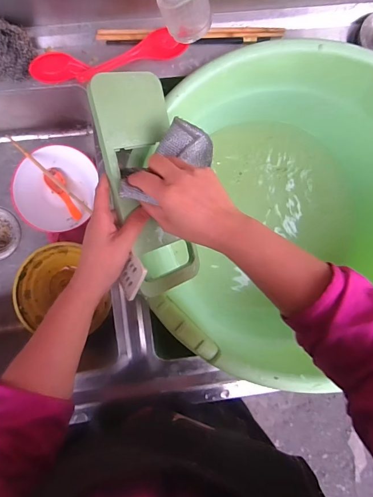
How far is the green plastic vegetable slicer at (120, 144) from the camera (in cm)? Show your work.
Edges: (121, 71), (163, 293)
True size ≈ 29.7 cm
Size in the image = √((163 − 121)² + (293 − 71)²) = 226 px
Focal length ≈ 330 px
Distance from the camera = focal length × true size / size in the image = 330 × 29.7 / 226 = 43.4 cm
